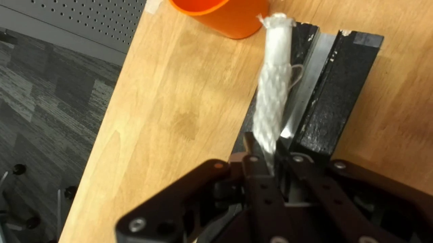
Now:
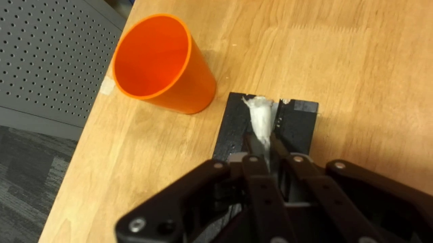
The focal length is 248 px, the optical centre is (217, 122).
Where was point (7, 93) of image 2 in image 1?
[52, 9]
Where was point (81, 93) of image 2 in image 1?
[119, 15]
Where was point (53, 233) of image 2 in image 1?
[105, 140]
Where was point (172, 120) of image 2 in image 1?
[217, 44]
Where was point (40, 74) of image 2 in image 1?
out of view
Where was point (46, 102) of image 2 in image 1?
[88, 22]
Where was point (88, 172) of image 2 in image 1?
[134, 90]
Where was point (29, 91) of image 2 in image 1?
[72, 9]
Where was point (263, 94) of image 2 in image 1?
[320, 22]
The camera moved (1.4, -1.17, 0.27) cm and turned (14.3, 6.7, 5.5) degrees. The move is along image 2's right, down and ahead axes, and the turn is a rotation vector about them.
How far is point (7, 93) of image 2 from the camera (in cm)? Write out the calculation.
Match in image 1: (52, 9)
Lens distortion: small
Corrected for the turn = (52, 9) rotated by (-14.3, -6.7, -5.5) degrees = (13, 88)
Shift in x = 13 − 7 = 6 px, too small to triangulate
Depth ≈ 67.8 cm
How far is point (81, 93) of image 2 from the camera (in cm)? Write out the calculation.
Match in image 1: (119, 15)
Lens distortion: small
Corrected for the turn = (119, 15) rotated by (-14.3, -6.7, -5.5) degrees = (85, 90)
Shift in x = 85 − 81 = 4 px, too small to triangulate
Depth ≈ 87.4 cm
